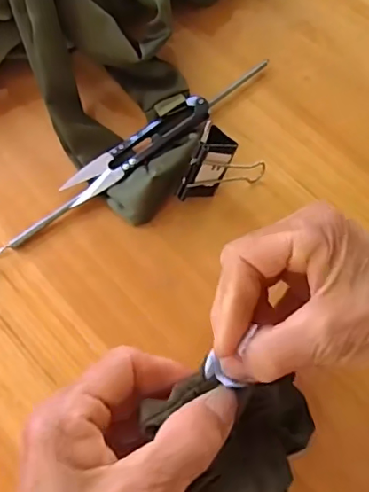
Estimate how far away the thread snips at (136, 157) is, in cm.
33.6
